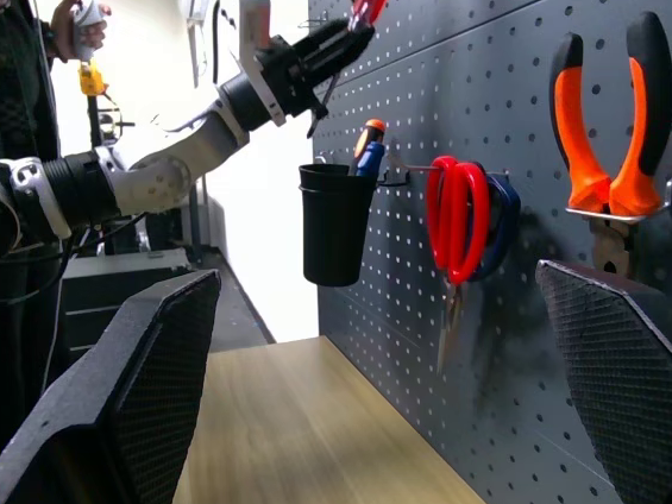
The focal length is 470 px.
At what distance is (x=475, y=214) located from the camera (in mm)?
325

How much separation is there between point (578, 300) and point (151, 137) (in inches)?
13.77

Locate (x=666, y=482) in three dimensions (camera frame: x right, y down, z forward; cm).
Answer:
(4.7, 3.3, 6.5)

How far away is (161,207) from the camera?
1.238 ft

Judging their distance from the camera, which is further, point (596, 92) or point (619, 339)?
point (596, 92)

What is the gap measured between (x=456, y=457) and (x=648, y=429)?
0.419 m

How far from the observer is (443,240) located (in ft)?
1.146

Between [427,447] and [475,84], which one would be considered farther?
[427,447]

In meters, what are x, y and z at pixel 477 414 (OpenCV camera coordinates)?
(0.122, 0.140, 0.402)

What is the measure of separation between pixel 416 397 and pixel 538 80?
0.346 m

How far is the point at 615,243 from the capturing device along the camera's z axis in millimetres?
223

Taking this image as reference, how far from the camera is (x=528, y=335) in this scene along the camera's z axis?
324 mm

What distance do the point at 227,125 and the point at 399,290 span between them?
0.839ft

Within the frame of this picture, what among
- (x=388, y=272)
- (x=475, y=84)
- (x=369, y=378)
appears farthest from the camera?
(x=369, y=378)

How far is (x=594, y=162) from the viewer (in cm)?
22.3

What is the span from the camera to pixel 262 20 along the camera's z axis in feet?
1.139

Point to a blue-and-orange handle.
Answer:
[370,146]

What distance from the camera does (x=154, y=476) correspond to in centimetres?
6.8
